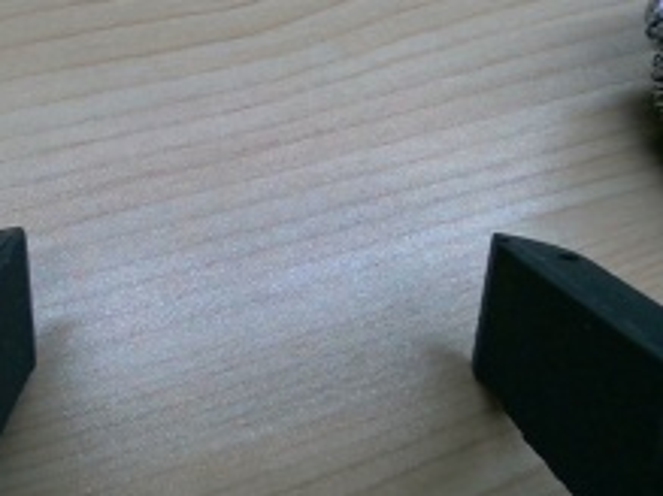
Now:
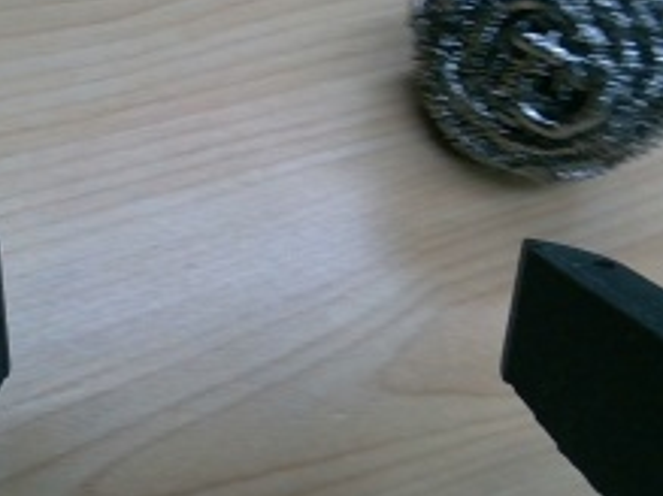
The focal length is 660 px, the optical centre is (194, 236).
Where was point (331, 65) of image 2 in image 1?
[529, 85]
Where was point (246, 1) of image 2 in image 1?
[415, 6]
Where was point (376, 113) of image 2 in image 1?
[594, 149]
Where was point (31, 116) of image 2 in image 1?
[156, 158]
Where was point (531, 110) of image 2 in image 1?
out of view
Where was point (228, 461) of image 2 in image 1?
out of view
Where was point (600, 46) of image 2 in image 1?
out of view
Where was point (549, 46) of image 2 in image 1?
out of view
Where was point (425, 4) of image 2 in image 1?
out of view
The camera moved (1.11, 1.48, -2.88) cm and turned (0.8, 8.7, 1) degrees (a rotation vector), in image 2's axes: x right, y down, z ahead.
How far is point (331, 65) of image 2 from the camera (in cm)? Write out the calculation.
Same point in image 1: (529, 85)
Lens distortion: small
Corrected for the turn = (529, 85) rotated by (-0.8, -8.7, -1) degrees = (408, 99)
Shift in x = 408 − 331 = 77 px
Pixels from centre = 408 − 194 = 214 px
Depth = (focal length × move right − pixels from centre × move ahead) / shift = (660 × 1.11 − 214 × (-2.88)) / 77 = (732.6 − (-616.32)) / 77 = 1348.92 / 77 = 17.5 cm
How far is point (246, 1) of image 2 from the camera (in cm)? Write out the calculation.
Same point in image 1: (415, 6)
Lens distortion: small
Corrected for the turn = (415, 6) rotated by (-0.8, -8.7, -1) degrees = (304, 22)
Shift in x = 304 − 246 = 58 px
Pixels from centre = 304 − 194 = 110 px
Depth = (focal length × move right − pixels from centre × move ahead) / shift = (660 × 1.11 − 110 × (-2.88)) / 58 = (732.6 − (-316.8)) / 58 = 1049.4 / 58 = 18.1 cm
